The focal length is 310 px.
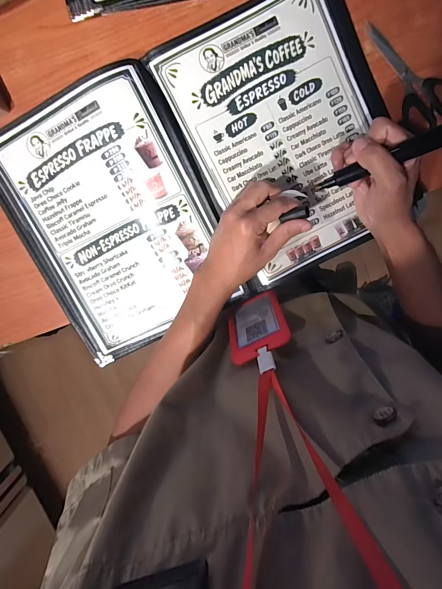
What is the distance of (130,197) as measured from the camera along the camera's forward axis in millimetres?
369

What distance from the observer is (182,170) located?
35.5 centimetres

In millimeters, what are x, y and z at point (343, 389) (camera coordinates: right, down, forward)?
(106, 79, 264)

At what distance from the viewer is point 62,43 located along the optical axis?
0.356 metres

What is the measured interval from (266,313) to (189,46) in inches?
12.87

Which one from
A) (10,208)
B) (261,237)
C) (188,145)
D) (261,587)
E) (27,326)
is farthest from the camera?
(27,326)

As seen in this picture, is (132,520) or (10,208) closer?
(132,520)

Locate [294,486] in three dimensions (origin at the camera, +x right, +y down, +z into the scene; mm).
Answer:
(52, 130, 224)

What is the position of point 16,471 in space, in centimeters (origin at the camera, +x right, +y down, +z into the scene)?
(-82.4, 70.4, 141.8)

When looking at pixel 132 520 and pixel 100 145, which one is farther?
pixel 100 145

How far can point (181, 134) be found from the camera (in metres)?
0.348

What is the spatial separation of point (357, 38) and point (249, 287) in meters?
0.333

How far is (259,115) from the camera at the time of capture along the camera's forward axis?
0.345 metres

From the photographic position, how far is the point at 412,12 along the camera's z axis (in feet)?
1.004

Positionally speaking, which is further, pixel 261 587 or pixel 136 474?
pixel 136 474

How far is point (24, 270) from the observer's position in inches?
16.89

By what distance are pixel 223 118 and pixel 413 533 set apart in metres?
0.394

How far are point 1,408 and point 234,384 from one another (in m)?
1.582

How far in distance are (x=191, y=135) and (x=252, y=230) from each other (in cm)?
14.9

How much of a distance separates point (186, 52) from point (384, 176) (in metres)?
0.268

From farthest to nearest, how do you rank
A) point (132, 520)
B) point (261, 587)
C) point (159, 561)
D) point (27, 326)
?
point (27, 326) > point (132, 520) > point (159, 561) > point (261, 587)

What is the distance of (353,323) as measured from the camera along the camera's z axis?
33.6 cm

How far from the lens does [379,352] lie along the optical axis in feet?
0.935
